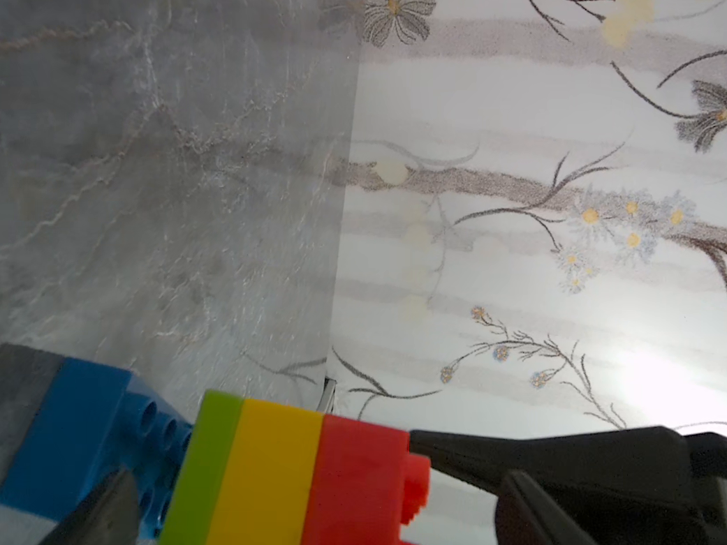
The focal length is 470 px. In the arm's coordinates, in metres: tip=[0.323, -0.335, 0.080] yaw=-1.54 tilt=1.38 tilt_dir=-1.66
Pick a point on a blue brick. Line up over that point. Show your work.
Blue brick: at (70, 442)
Going straight down, the gripper lands at: (310, 497)
Offset right in the picture ≈ 0.002 m
Offset up in the picture ≈ -0.002 m
Picture right, in the arm's axes = (cos(yaw), sin(yaw)) = (cos(-1.54), sin(-1.54)) = (0.031, -1.000)
Picture up, in the arm's axes = (-sin(yaw), cos(yaw)) = (1.000, 0.031)
Move = offset right × picture right + offset up × picture up = 0.002 × (0.031, -1.000) + (-0.002) × (1.000, 0.031) = (-0.002, -0.002) m
Target = tip + move = (0.323, -0.335) + (-0.002, -0.002) = (0.321, -0.337) m
Distance to move = √((-0.002)² + (-0.002)²) = 0.003 m
Already lined up (within 0.02 m)? 0.003 < 0.02, so yes
